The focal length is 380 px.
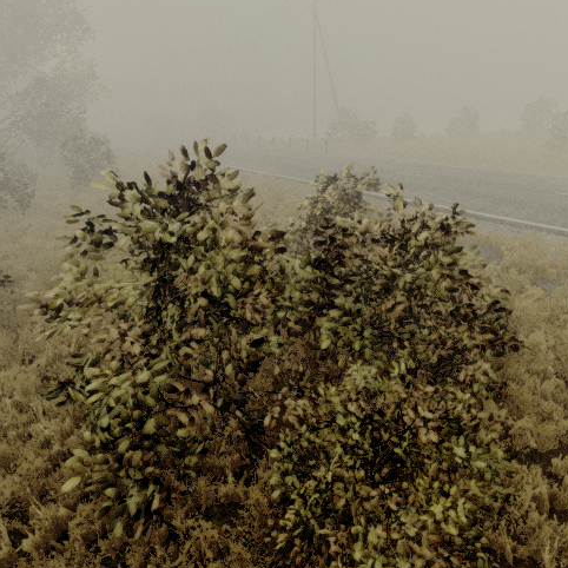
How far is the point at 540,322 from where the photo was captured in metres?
6.17

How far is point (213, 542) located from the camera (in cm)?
378

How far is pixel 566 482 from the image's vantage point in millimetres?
4076

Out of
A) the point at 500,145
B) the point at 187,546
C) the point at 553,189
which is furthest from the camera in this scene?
the point at 500,145

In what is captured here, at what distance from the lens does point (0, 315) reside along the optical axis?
8.67 metres

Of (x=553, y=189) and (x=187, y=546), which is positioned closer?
(x=187, y=546)

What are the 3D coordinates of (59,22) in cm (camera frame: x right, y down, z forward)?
(-1436, -1679, 2511)

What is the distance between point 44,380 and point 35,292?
12.5 feet

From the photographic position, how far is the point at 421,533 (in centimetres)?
259

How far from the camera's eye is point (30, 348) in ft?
25.0

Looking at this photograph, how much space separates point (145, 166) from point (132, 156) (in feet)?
24.6

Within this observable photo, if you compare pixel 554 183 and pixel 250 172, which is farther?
pixel 250 172

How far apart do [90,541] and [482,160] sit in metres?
24.2

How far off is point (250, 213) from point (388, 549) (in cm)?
273

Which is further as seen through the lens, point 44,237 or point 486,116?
point 486,116

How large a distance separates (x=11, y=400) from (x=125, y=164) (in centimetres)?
2636

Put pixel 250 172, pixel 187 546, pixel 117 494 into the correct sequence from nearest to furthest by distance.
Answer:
pixel 117 494 < pixel 187 546 < pixel 250 172

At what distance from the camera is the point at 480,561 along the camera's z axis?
98.2 inches

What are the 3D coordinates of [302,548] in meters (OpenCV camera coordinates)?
(0.15, 2.06, 2.91)

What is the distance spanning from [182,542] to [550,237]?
37.8 ft

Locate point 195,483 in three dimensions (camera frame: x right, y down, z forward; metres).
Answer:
(-1.02, 2.32, 4.41)
